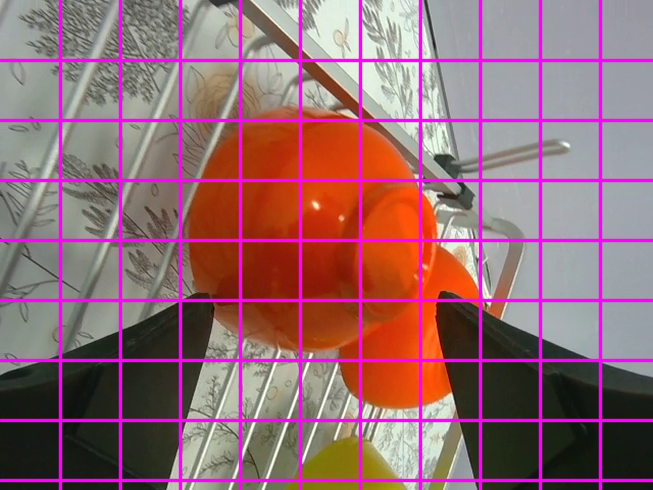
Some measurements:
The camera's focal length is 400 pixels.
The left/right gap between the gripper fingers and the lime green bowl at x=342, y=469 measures 1.0 centimetres right.
